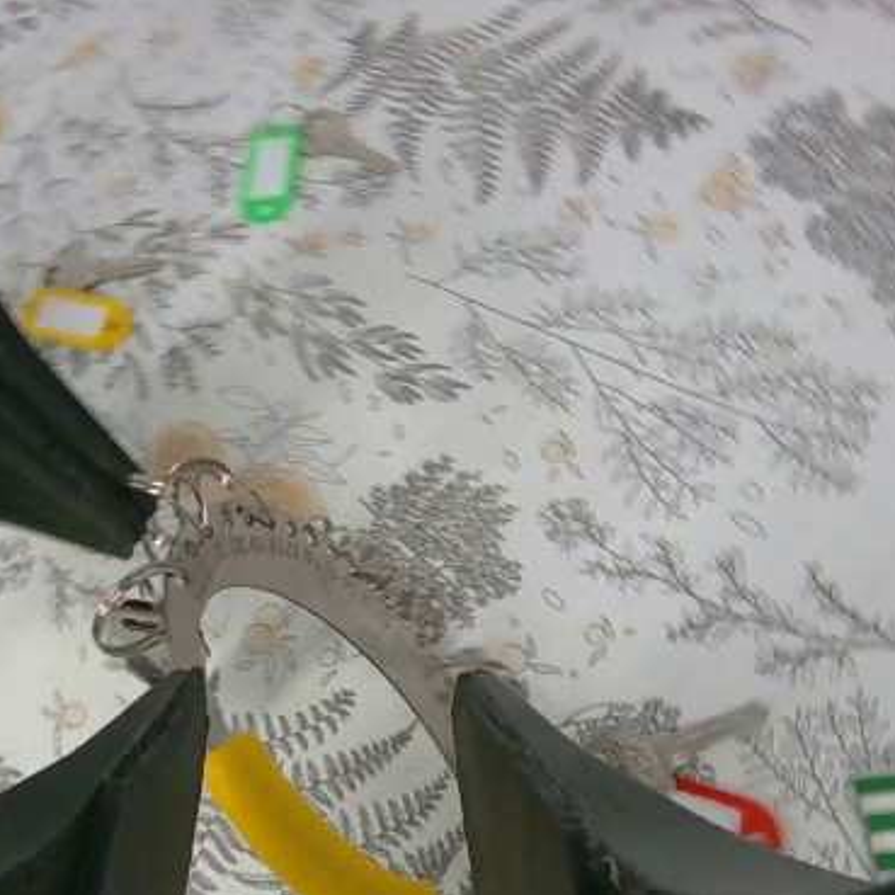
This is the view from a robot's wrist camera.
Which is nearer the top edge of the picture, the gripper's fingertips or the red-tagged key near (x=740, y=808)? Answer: The gripper's fingertips.
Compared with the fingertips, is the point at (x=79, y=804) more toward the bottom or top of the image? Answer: Bottom.
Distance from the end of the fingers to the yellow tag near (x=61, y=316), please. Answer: 28.0 cm.
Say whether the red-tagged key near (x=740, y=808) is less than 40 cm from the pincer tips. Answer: Yep.
